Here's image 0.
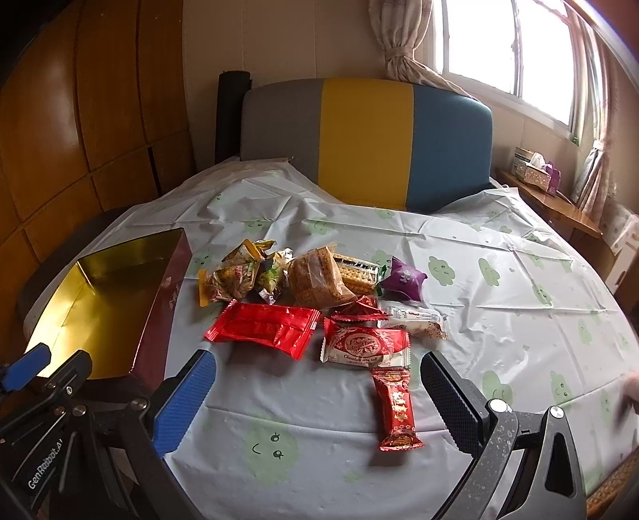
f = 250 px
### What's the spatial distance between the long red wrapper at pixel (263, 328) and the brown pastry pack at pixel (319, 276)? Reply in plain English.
Straight line: 8.4 centimetres.

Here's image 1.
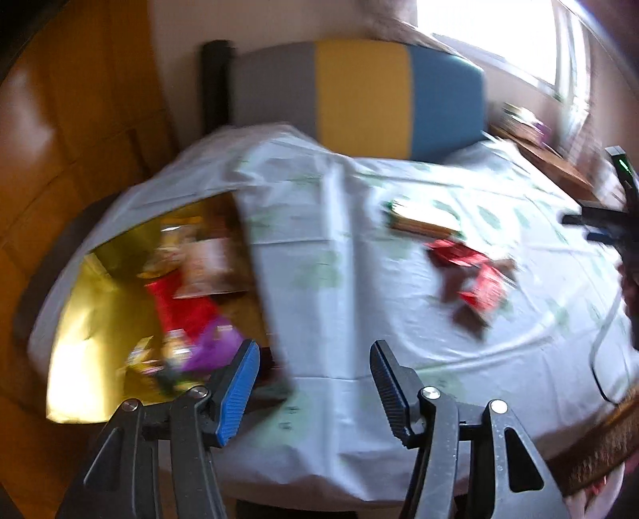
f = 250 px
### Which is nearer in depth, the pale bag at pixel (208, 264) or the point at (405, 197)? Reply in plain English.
It looks like the pale bag at pixel (208, 264) is nearer.

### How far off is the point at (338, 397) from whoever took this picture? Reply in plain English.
Maybe 17.9 centimetres.

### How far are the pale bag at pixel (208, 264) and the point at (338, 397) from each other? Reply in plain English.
I get 17.6 centimetres.

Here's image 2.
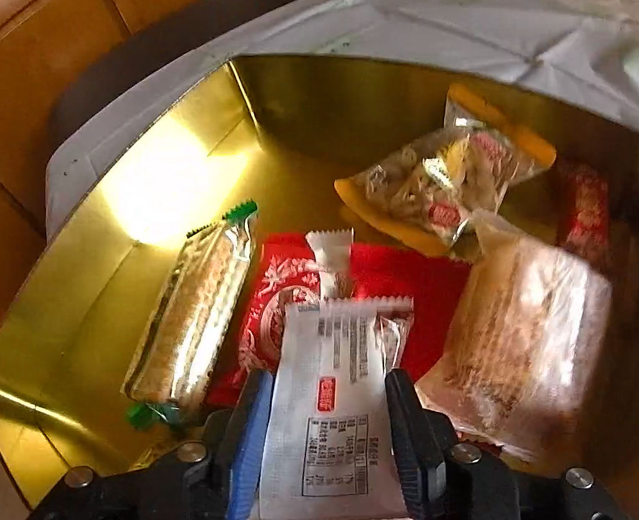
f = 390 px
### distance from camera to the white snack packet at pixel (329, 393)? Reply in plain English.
Estimated at 10.6 centimetres.

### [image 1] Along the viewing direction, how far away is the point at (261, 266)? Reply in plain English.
Looks like 27.6 centimetres.

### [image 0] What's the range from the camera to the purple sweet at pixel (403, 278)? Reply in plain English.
It's 29.0 centimetres away.

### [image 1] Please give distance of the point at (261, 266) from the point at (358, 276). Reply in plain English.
That's roughly 11.0 centimetres.

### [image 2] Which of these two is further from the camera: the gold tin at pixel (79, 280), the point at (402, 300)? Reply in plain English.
The gold tin at pixel (79, 280) is further.

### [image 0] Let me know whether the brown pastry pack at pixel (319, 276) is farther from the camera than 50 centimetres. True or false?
False.

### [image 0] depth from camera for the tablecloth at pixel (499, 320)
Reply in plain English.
Roughly 26.7 centimetres from the viewpoint.

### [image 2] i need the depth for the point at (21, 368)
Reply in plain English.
16.6 centimetres, roughly.

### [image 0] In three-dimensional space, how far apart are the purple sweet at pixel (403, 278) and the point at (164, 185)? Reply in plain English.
Somewhere around 135.7 centimetres.

